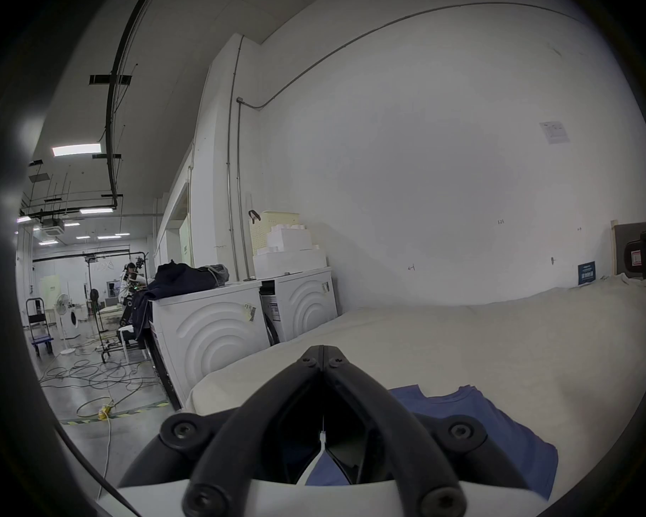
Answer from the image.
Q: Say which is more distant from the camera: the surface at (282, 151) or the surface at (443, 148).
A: the surface at (282, 151)
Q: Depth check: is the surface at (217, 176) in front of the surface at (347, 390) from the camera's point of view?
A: No
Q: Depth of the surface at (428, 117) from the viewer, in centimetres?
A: That's 106.5 cm.
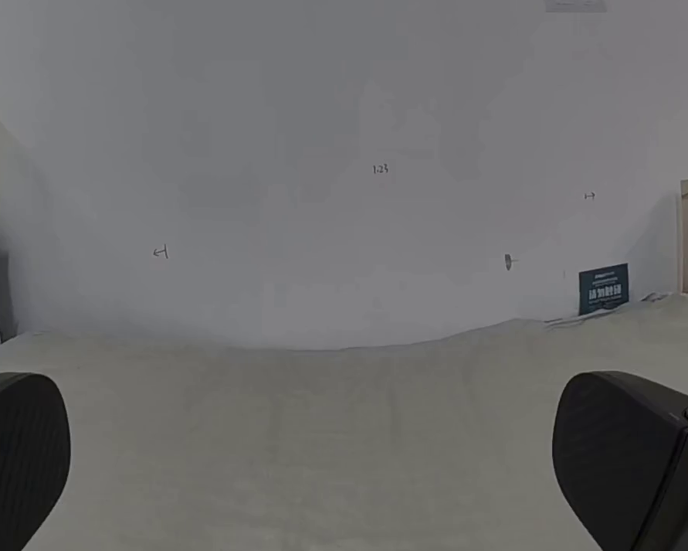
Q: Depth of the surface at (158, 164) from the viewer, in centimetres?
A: That's 116.8 cm.
